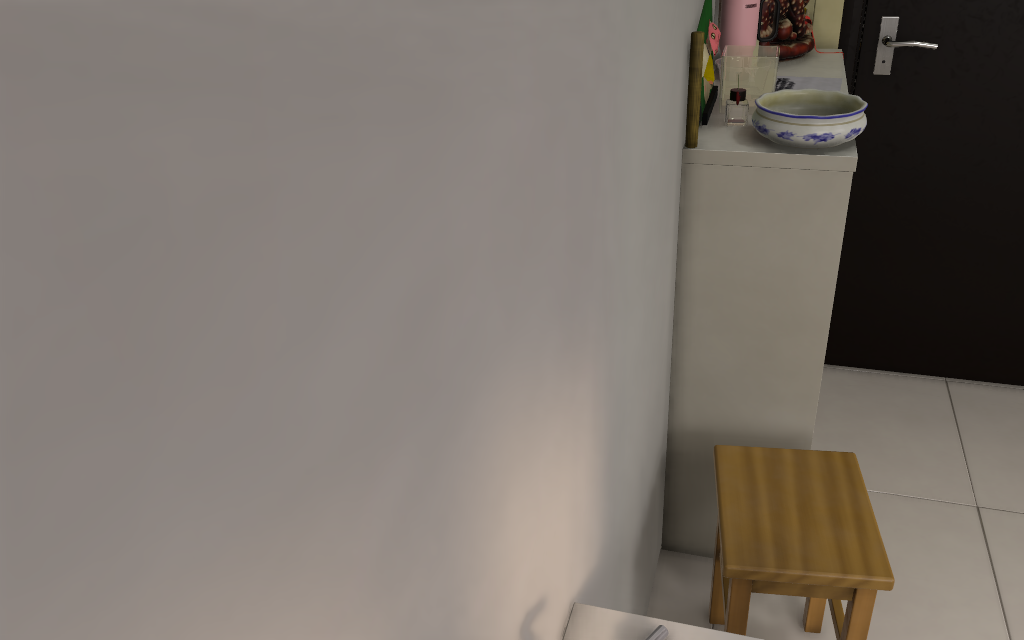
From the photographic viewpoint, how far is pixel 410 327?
44.5cm

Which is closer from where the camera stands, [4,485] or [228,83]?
[4,485]

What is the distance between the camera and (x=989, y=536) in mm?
2078

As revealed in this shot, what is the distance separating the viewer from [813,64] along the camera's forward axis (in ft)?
7.079

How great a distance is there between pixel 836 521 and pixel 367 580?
1273mm

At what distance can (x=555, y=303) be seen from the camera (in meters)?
0.753

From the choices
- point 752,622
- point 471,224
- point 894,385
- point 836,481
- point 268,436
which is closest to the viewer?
point 268,436

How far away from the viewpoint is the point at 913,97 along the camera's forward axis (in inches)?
91.55

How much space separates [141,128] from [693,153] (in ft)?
4.785

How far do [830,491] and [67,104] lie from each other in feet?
5.143

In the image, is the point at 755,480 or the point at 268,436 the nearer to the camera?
the point at 268,436

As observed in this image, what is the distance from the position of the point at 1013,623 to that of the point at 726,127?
4.035 ft

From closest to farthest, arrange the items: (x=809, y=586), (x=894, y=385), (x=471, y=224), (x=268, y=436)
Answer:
(x=268, y=436)
(x=471, y=224)
(x=809, y=586)
(x=894, y=385)

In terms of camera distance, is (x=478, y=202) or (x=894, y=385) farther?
(x=894, y=385)

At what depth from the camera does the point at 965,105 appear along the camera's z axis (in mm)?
2298

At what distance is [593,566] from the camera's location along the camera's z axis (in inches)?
43.75

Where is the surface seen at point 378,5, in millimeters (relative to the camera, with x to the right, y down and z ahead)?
(-58, -136, 373)

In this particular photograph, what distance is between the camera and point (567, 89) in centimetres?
71.5

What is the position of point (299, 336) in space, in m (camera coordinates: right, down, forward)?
(-0.083, 0.006, 0.338)

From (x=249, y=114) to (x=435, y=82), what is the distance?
169mm

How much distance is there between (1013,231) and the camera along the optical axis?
2.412 meters

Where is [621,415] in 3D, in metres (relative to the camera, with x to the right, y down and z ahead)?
(0.155, 0.135, 1.215)

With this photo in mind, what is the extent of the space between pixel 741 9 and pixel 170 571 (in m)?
1.956
